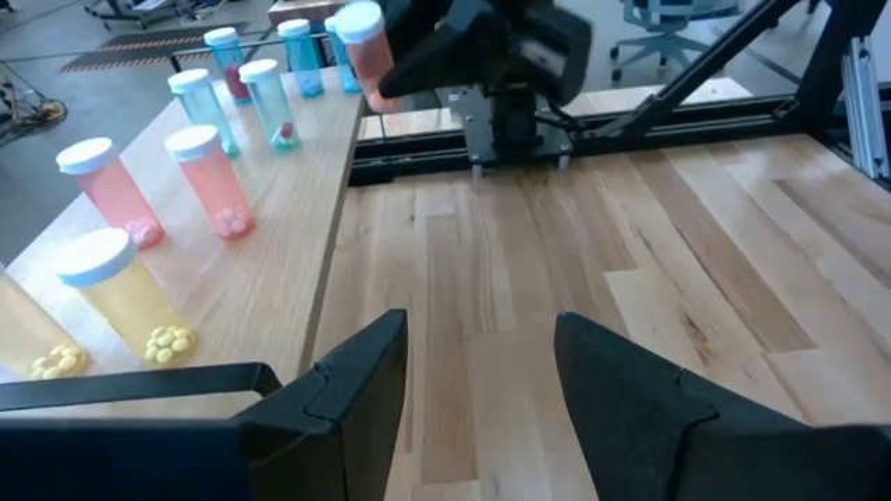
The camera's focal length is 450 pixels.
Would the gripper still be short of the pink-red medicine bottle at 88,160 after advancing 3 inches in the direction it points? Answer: Yes
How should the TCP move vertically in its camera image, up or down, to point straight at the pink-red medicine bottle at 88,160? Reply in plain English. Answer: Shift up.
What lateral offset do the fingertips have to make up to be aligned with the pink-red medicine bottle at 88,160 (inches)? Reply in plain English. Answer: It's 7.7 inches left.
